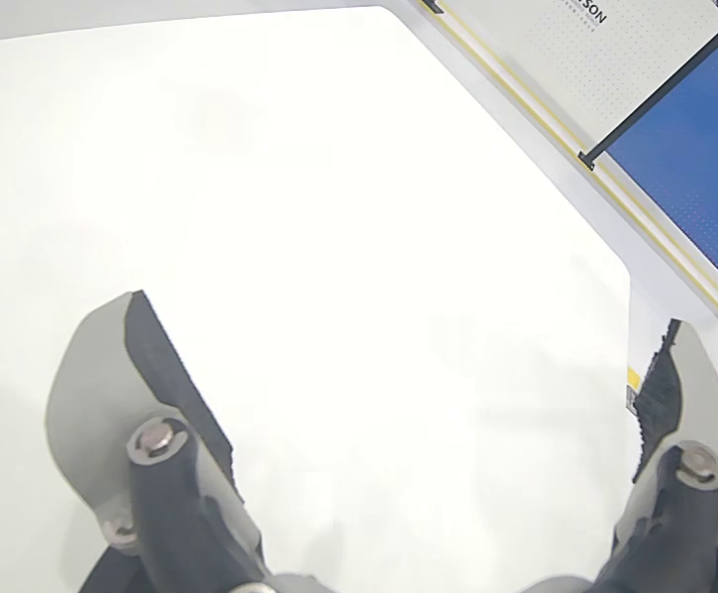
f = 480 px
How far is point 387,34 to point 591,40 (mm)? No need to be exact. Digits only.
2483

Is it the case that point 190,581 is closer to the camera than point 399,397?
yes

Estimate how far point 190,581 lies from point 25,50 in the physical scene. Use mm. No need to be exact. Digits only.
371

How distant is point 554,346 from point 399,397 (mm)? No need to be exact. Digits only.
239

